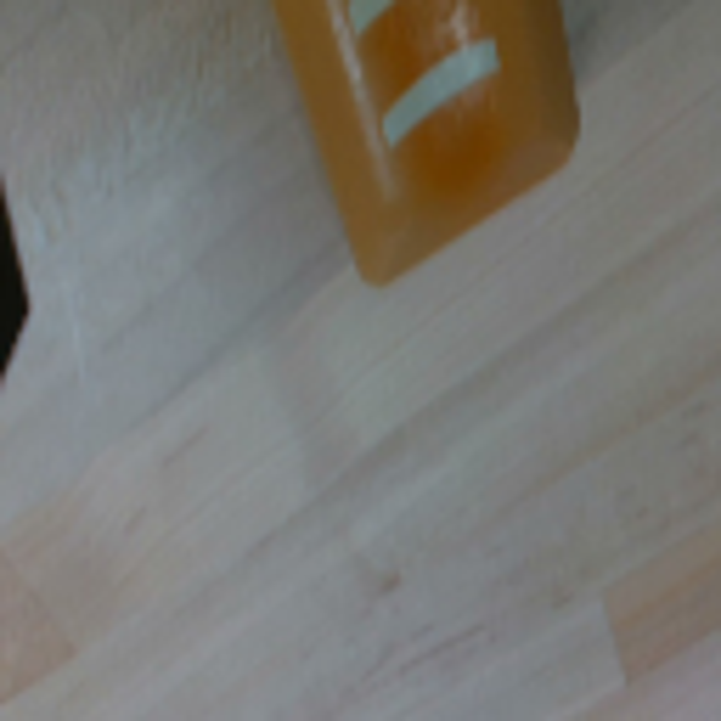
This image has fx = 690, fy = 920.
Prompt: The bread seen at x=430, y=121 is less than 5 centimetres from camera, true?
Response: Nope.

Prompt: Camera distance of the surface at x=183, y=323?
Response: Approximately 15.7 centimetres.

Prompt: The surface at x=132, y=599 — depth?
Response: About 18.7 centimetres.

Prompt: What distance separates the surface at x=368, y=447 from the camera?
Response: Depth: 17.6 centimetres.

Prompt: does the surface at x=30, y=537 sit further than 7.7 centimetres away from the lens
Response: Yep.

